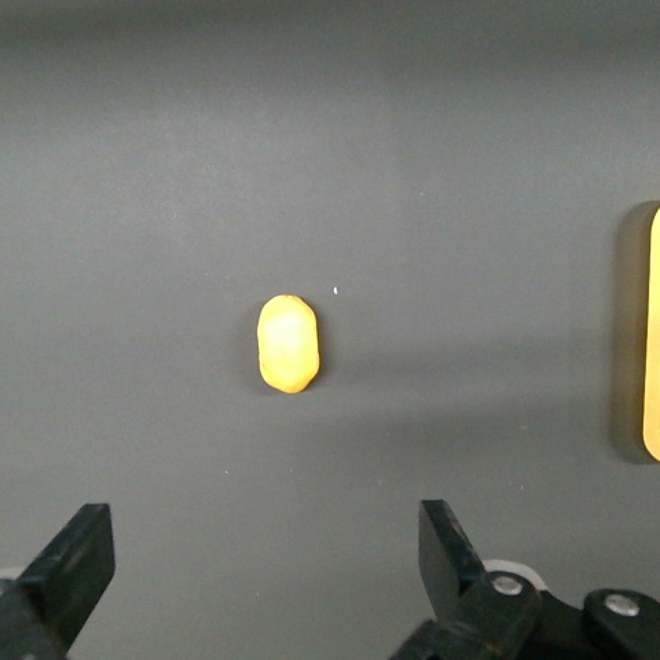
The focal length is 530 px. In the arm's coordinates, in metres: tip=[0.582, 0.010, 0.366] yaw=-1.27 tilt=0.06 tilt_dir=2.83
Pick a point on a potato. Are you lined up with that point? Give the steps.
Potato: at (289, 344)
Where the gripper would land: (301, 357)
Offset right in the image ≈ -0.011 m
Offset up in the image ≈ 0.012 m
Image right, in the arm's axes = (cos(yaw), sin(yaw)) = (cos(-1.27), sin(-1.27)) = (0.296, -0.955)
Image up, in the arm's axes = (-sin(yaw), cos(yaw)) = (0.955, 0.296)
Move = offset right × image right + offset up × image up = -0.011 × (0.296, -0.955) + 0.012 × (0.955, 0.296) = (0.008, 0.014) m
Target = tip + move = (0.582, 0.010) + (0.008, 0.014) = (0.590, 0.024) m
Length of the move = √(0.008² + 0.014²) = 0.016 m
Lined up (within 0.02 m)? 0.016 < 0.02, so yes
